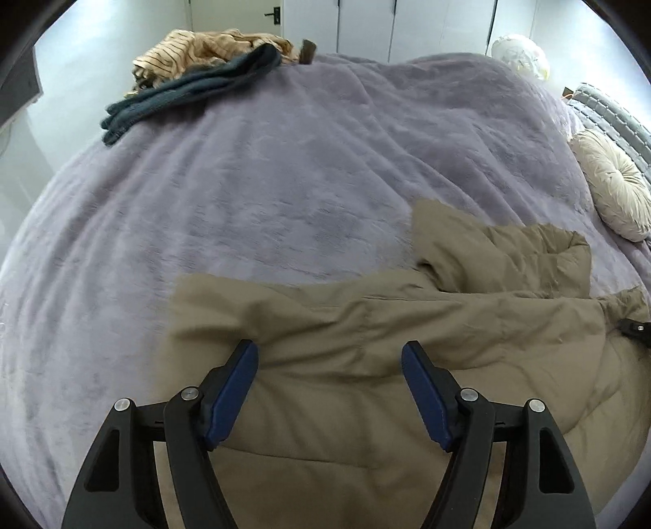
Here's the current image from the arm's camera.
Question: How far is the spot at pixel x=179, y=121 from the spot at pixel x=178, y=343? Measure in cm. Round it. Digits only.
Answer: 48

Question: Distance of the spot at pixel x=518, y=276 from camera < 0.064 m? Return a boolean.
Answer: False

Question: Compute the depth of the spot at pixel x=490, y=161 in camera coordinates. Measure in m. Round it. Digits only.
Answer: 0.30

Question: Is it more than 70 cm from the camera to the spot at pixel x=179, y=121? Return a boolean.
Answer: False

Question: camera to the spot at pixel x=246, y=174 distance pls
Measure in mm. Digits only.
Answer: 270

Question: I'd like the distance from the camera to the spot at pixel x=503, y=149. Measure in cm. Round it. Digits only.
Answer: 33

